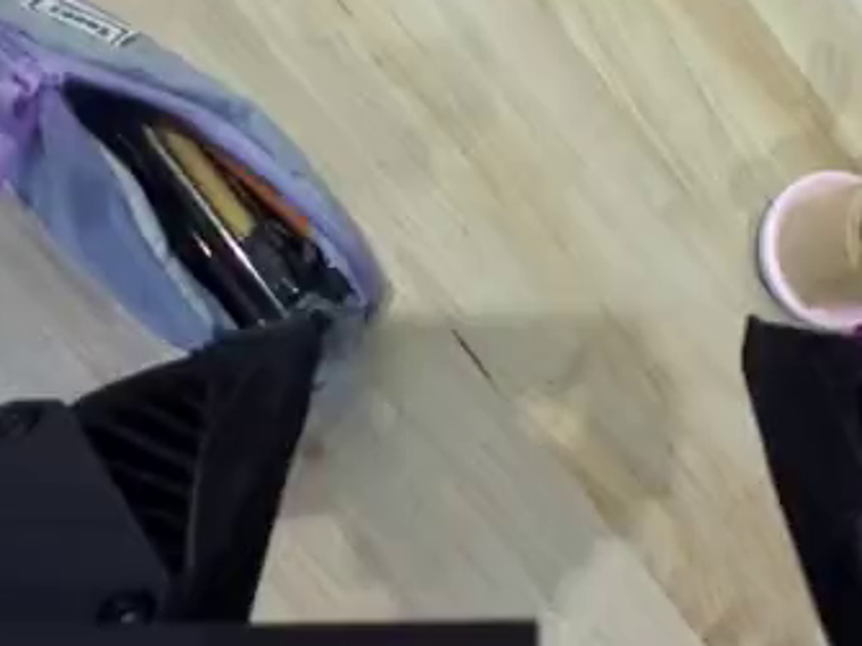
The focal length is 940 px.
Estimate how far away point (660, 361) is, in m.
0.470
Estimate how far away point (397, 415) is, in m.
0.442
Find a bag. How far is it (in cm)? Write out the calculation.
Pixel: (171, 189)
Endpoints: (58, 243), (198, 72)
Apparent size = √((198 − 58)² + (243 − 72)²) = 221 px
True size ≈ 8.5 cm
Distance = focal length × true size ÷ apparent size = 940 × 8.5 ÷ 221 = 36.2 cm
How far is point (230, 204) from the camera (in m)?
0.401
